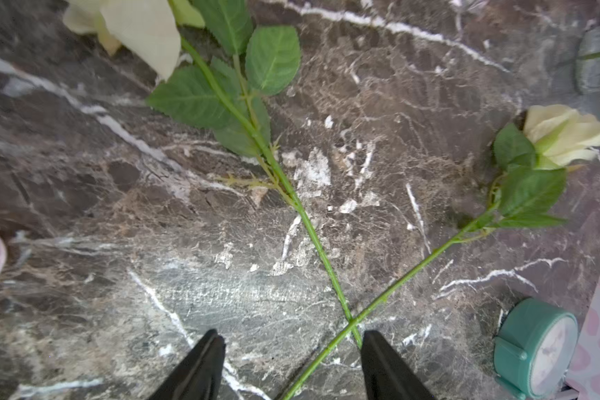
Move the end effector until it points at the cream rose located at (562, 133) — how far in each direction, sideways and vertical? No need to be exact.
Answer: 11 inches right; 2 inches up
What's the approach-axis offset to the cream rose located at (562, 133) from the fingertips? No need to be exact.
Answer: ~7 inches
